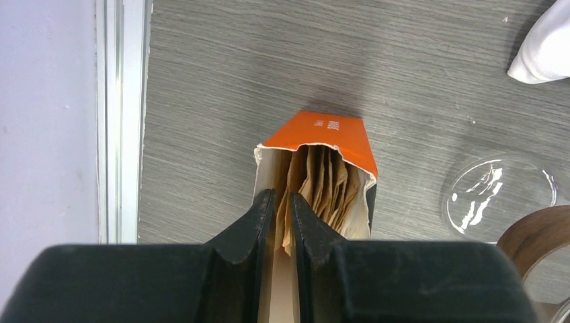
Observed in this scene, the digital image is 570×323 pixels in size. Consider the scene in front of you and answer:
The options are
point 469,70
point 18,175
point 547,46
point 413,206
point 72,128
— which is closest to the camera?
point 547,46

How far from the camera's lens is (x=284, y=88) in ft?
0.805

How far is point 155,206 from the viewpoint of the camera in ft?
1.031

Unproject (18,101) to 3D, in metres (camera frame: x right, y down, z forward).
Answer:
(-0.240, -0.055, 0.259)

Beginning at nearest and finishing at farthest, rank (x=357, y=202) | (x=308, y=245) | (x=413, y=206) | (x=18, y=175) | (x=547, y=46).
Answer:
1. (x=308, y=245)
2. (x=357, y=202)
3. (x=547, y=46)
4. (x=413, y=206)
5. (x=18, y=175)

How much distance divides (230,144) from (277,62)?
0.086 metres

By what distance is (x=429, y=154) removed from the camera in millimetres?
237

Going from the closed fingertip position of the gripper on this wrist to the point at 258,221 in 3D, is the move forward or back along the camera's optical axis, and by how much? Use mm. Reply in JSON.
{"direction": "back", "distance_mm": 50}

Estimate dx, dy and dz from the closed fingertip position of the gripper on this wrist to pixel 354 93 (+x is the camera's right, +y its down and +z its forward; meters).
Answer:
(0.059, -0.074, 0.086)

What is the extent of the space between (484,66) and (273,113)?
164 millimetres

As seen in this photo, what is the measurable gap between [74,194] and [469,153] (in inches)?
16.67

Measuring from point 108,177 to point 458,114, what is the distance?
35.9 centimetres

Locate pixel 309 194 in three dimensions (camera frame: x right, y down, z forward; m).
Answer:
(0.012, 0.015, 0.143)

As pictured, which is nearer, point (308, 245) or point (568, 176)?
point (308, 245)

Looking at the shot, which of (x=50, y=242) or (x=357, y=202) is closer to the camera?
(x=357, y=202)

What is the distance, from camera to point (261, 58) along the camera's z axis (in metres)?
0.242

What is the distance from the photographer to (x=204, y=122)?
10.66 inches

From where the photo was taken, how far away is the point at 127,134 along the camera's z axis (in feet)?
1.007

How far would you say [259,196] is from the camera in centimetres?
13.3

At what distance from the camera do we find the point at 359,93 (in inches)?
9.21

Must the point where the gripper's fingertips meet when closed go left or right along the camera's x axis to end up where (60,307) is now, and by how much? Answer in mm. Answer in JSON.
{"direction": "left", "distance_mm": 21}

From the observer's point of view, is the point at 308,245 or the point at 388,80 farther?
the point at 388,80

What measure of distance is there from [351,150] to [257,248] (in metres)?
0.070

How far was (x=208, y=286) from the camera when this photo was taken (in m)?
0.036

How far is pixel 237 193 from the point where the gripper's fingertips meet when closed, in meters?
0.145

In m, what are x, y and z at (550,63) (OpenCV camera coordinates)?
(0.168, -0.063, 0.182)
